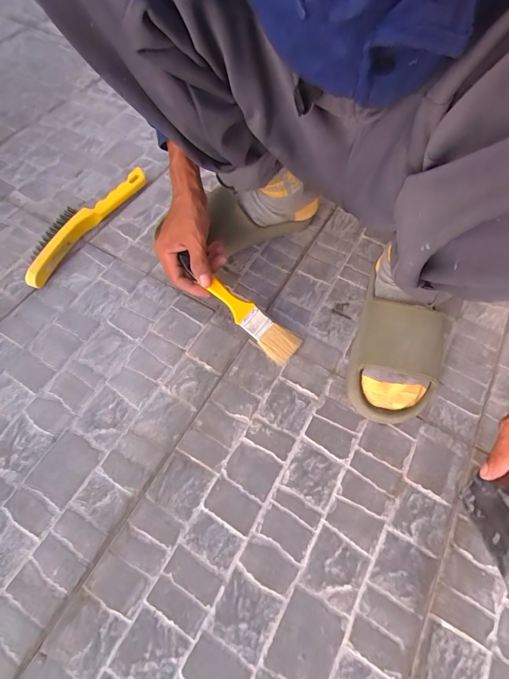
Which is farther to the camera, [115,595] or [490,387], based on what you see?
[490,387]

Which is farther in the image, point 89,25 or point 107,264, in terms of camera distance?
point 107,264

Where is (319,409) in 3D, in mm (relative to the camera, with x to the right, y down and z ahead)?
(80, 84, 456)

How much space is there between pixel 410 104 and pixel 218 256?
0.281m

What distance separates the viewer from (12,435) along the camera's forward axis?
0.434 meters

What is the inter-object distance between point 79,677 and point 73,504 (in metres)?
0.141

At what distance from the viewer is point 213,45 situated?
268 millimetres

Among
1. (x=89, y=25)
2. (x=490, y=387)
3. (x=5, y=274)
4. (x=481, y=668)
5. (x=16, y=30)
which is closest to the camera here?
(x=89, y=25)

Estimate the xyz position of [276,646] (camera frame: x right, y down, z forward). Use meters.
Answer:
(0.020, 0.279, 0.353)

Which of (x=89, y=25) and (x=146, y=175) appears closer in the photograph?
(x=89, y=25)

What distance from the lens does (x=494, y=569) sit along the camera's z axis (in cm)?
38.0

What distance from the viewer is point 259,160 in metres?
0.419

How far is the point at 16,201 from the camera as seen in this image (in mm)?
603

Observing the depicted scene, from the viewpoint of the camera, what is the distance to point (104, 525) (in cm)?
39.6

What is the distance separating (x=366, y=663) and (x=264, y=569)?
0.116m

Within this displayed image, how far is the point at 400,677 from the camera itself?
34.4 cm

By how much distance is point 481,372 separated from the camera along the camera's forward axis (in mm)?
480

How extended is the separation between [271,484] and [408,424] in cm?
17.9

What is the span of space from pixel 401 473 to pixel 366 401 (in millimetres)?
87

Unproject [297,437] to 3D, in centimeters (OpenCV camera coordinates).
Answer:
(5.1, 11.4, 44.0)

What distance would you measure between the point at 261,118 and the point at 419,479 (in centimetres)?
41.3

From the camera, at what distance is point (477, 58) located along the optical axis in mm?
145

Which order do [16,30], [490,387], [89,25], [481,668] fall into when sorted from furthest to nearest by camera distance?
[16,30]
[490,387]
[481,668]
[89,25]
